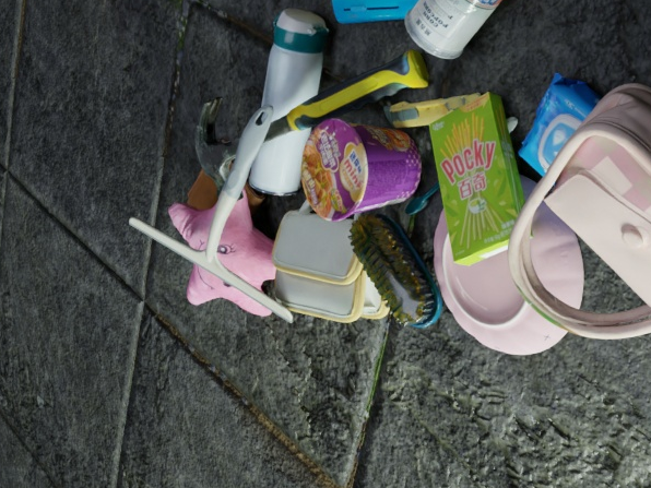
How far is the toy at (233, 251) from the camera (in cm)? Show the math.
Opposite edges: (244, 200), (244, 311)
Actual size across the view ≈ 14.5 cm
Apparent size = 311 - 200 = 111 px
Focal length ≈ 1000 px
Depth = focal length × actual size / apparent size = 1000 × 14.5 / 111 = 130.6 cm
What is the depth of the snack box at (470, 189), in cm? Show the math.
Opposite edges: (466, 105), (493, 256)
Actual size across the view ≈ 15.4 cm
Apparent size = √((493 - 466)² + (256 - 105)²) = 153 px
Depth = focal length × actual size / apparent size = 1000 × 15.4 / 153 = 100.7 cm
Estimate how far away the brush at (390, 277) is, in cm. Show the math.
Opposite edges: (362, 213), (429, 326)
Actual size across the view ≈ 14.5 cm
Apparent size = √((429 - 362)² + (326 - 213)²) = 131 px
Depth = focal length × actual size / apparent size = 1000 × 14.5 / 131 = 110.7 cm
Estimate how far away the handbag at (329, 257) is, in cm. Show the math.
Opposite edges: (304, 203), (305, 315)
Actual size across the view ≈ 13.5 cm
Apparent size = √((305 - 304)² + (315 - 203)²) = 112 px
Depth = focal length × actual size / apparent size = 1000 × 13.5 / 112 = 120.5 cm
